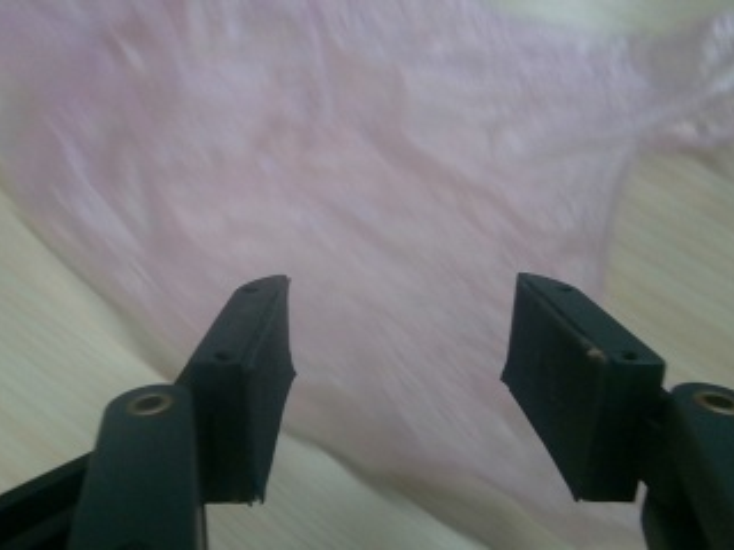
> depth from camera for the surface at <125, 72>
Measure in centimetres.
18.7 cm
> From the camera, how far is the surface at <209, 310>? Measure in centimetres.
15.0 cm
> Estimate depth: the surface at <641, 388>. Measure in centimetres.
7.0 cm
> How distant is the surface at <446, 315> from the surface at <209, 310>? Measure in centimetres.
7.5 cm
> What's the z-distance of the surface at <322, 74> from the camera? Measure in centimetres.
20.8 cm
